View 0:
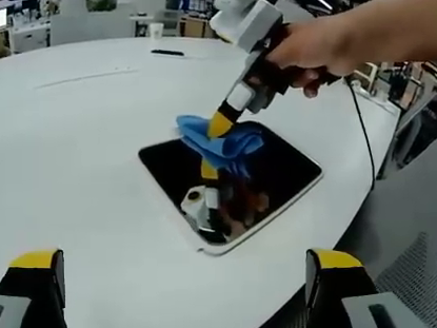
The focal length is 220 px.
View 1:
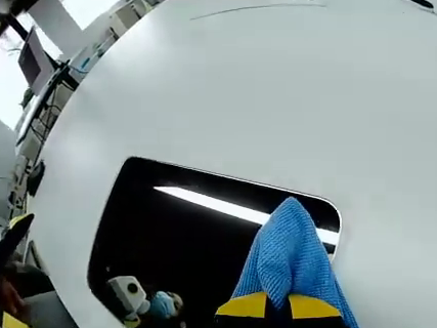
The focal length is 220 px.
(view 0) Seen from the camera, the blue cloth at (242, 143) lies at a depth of twenty-nine centimetres.
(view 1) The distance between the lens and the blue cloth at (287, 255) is ten centimetres.
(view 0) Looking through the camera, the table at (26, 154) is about twenty-three centimetres away.
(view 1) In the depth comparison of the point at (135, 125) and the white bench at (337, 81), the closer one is the white bench at (337, 81).
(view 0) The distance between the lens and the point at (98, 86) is forty-four centimetres.
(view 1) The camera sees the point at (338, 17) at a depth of twenty-four centimetres.
